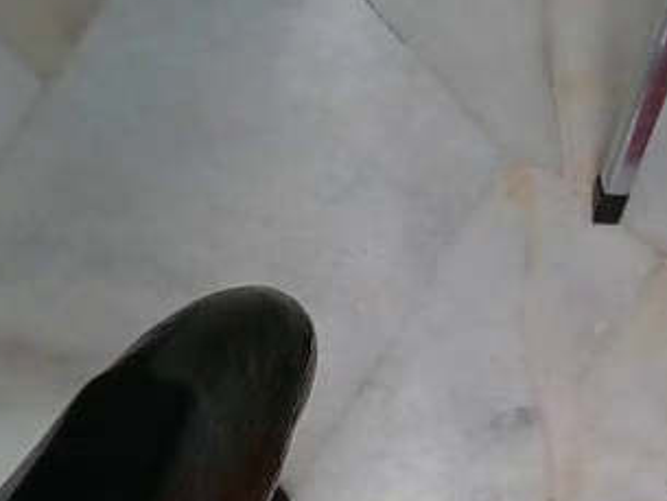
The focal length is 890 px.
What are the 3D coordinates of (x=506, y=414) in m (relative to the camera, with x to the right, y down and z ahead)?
(0.135, 0.127, 0.676)

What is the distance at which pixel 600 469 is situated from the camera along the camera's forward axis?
2.201 ft

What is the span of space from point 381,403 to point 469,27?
0.981 feet

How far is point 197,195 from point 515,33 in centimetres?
27.4

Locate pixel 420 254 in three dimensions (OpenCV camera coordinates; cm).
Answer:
(6.9, 0.3, 68.5)

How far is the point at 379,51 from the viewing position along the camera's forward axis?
0.694m

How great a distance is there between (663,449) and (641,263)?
0.490 feet

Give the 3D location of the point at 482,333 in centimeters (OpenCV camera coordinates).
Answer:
(11.6, 6.4, 68.0)

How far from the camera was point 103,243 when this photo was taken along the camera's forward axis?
695 millimetres

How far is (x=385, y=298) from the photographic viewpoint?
0.684m

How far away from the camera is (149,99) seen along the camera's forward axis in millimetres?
699

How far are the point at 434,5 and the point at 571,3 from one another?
0.108 m

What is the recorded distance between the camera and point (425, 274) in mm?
684

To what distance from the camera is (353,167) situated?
69.0 cm

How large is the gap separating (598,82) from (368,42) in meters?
0.182

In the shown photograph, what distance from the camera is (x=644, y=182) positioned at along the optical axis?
0.681 m

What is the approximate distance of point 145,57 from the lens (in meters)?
0.701

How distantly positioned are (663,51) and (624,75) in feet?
0.475
